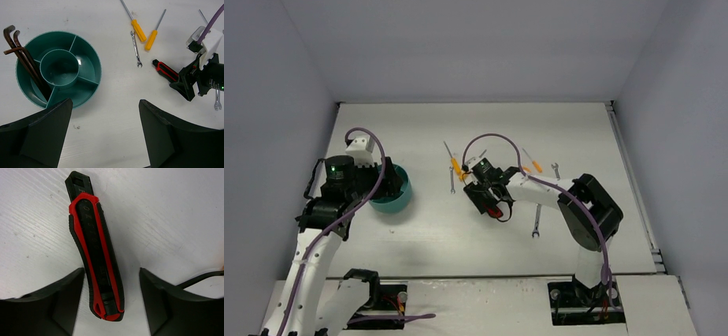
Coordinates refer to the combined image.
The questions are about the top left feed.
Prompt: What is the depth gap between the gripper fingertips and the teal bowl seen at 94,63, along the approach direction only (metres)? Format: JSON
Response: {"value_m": 0.147}

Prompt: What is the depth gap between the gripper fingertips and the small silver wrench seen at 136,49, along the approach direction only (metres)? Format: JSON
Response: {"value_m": 0.249}

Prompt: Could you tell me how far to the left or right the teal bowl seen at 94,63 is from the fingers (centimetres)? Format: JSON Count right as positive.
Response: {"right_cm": -2.9}

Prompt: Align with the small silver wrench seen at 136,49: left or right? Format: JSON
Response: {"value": "right"}

